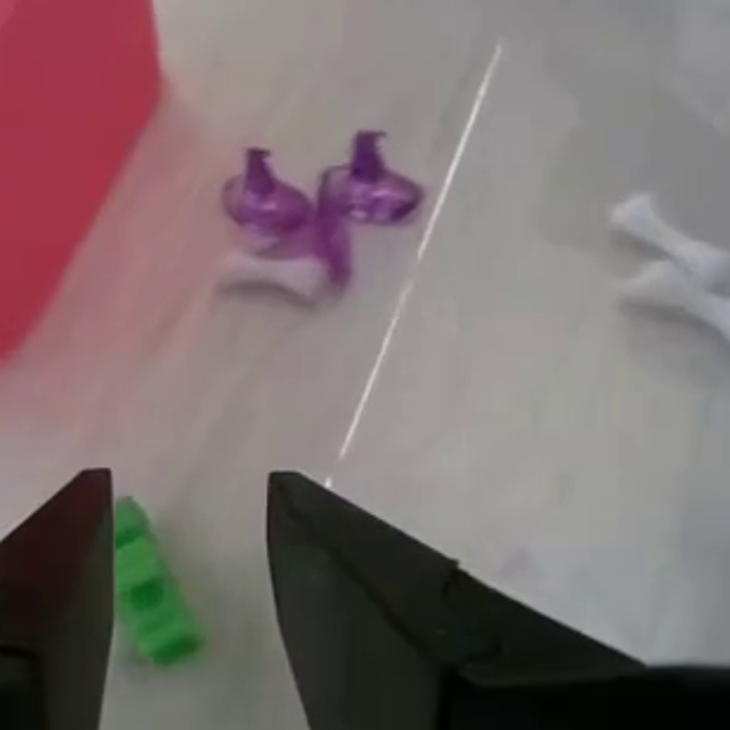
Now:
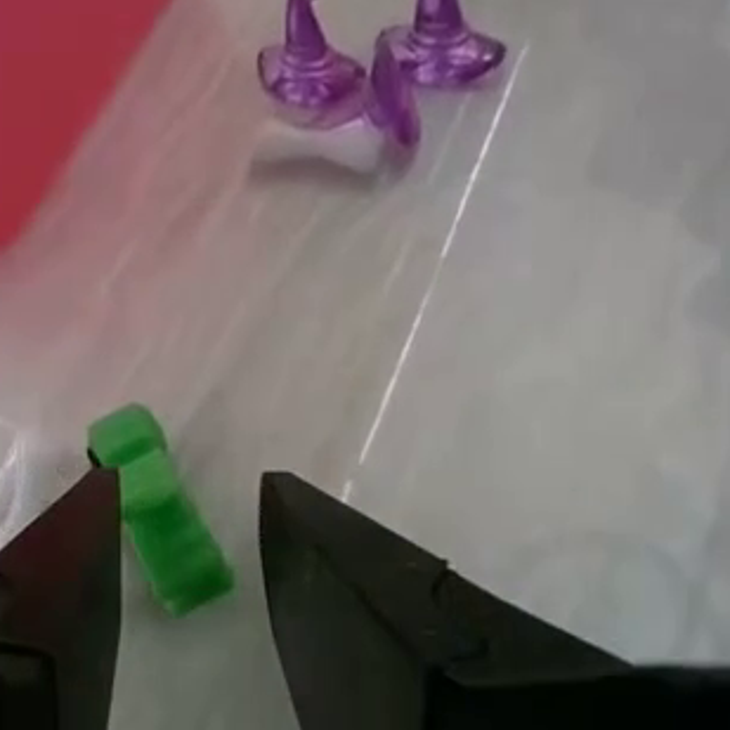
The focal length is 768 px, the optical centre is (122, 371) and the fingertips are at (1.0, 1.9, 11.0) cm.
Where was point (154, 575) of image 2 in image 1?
[142, 636]
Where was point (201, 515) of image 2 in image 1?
[179, 587]
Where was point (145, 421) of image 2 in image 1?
[132, 512]
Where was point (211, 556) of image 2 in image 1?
[187, 621]
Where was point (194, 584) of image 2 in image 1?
[173, 645]
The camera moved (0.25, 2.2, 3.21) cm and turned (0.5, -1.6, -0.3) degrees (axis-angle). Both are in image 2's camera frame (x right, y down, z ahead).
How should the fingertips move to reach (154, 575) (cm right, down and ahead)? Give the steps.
Match in image 1: (142, 636)
Lens distortion: small
With the camera's turn undone = (142, 636) rotated by (-0.5, 1.6, 0.3) degrees = (162, 644)
Disparity in y = 644 − 575 = 69 px
Pixels from centre = 644 − 371 = 273 px
Depth = (focal length × move down − pixels from centre × move ahead) / disparity = (768 × 2.2 − 273 × 3.21) / 69 = (1689.6 − 876.33) / 69 = 813.27 / 69 = 11.8 cm
Right of the camera = (x − centre x) × depth / focal length = (154 − 122) × 11.8 / 768 = 0.5 cm
Down from the camera = (y − centre y) × depth / focal length = (575 − 371) × 11.8 / 768 = 3.1 cm
From the fingertips = (right, down, depth) − fingertips = (0.5, 3.1, 11.8) − (1.0, 1.9, 11.0) = (-0.5, 1.2, 0.8) cm
Between the fingers? maybe
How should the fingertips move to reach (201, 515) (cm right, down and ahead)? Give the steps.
Match in image 1: (179, 587)
Lens distortion: small
With the camera's turn undone = (179, 587) rotated by (-0.5, 1.6, 0.3) degrees = (200, 595)
Disparity in y = 595 − 515 = 80 px
Pixels from centre = 595 − 371 = 224 px
Depth = (focal length × move down − pixels from centre × move ahead) / disparity = (768 × 2.2 − 224 × 3.21) / 80 = (1689.6 − 719.04) / 80 = 970.56 / 80 = 12.1 cm
Right of the camera = (x − centre x) × depth / focal length = (201 − 122) × 12.1 / 768 = 1.2 cm
Down from the camera = (y − centre y) × depth / focal length = (515 − 371) × 12.1 / 768 = 2.3 cm
From the fingertips = (right, down, depth) − fingertips = (1.2, 2.3, 12.1) − (1.0, 1.9, 11.0) = (0.2, 0.4, 1.1) cm
Between the fingers? maybe
